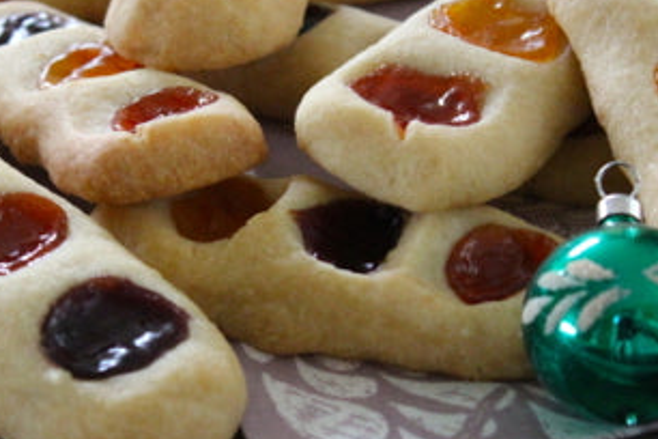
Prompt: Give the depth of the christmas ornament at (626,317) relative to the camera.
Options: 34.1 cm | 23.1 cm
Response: 34.1 cm

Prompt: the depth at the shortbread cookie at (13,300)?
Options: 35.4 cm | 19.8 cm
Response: 35.4 cm

